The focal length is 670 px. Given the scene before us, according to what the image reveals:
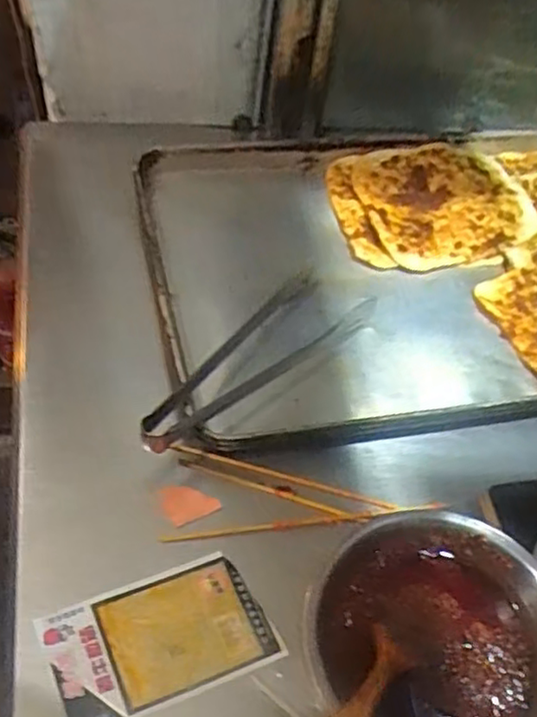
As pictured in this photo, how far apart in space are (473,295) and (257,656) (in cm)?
47.1

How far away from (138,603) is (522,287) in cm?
54.5

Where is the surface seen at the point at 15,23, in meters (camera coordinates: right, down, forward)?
(-0.305, -0.381, 0.930)

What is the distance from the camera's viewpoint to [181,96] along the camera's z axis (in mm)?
953

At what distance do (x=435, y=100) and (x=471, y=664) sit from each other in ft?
2.60

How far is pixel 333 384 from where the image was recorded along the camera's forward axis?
2.192ft

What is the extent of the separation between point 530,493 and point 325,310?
273mm

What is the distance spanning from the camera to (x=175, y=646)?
0.49 metres

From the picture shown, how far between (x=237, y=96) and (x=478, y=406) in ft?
1.79

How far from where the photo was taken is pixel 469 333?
738 millimetres

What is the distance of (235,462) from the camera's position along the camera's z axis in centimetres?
60.9

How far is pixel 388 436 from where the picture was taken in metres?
0.64

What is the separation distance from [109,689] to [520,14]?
0.94 m

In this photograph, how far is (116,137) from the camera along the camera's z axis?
94.5cm

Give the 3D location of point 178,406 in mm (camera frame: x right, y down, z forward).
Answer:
(-79, 50, 596)

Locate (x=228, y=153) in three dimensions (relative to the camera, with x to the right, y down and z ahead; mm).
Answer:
(-46, -224, 869)

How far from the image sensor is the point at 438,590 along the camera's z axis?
487mm

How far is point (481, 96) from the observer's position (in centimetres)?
100.6
